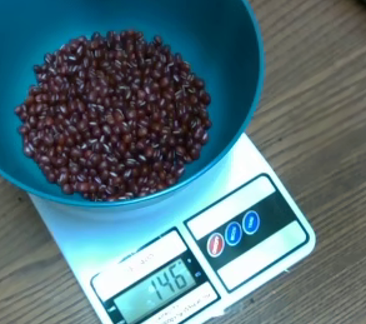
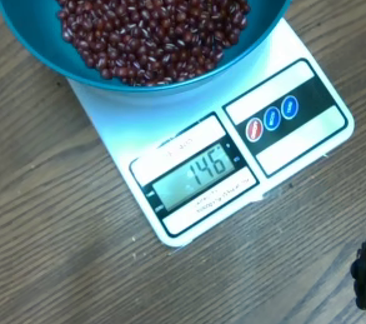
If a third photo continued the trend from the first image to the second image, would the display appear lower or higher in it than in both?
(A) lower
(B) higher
B
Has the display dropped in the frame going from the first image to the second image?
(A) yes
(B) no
B
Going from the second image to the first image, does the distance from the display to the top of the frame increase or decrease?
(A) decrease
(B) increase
B
